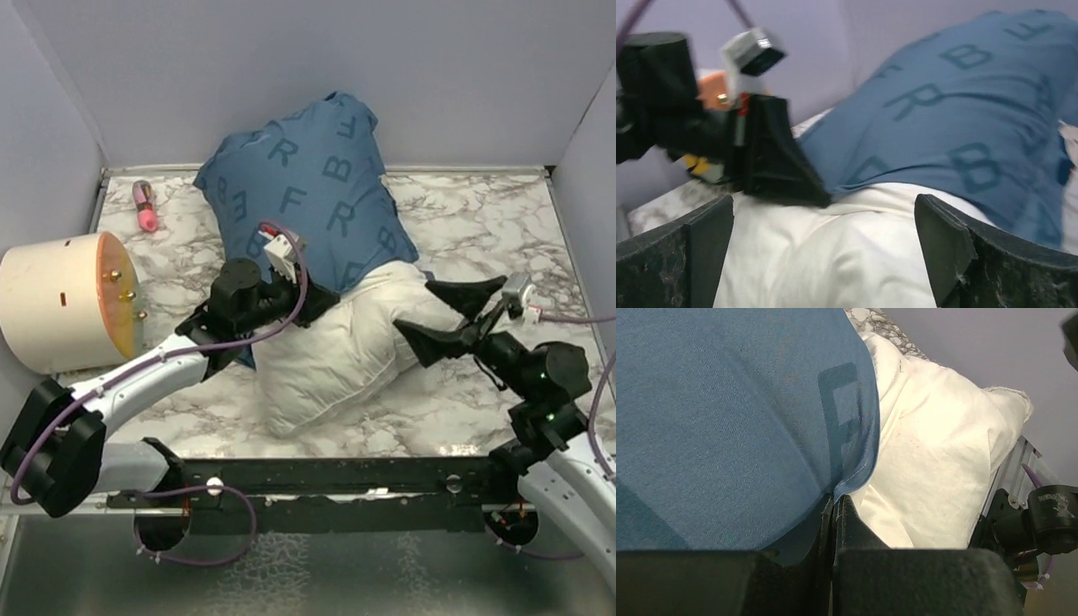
* **fingertip distance (the pillowcase at pixel column 960, row 122) (m):** 0.209
* **estimated depth of the pillow at pixel column 821, row 293 (m):** 0.217
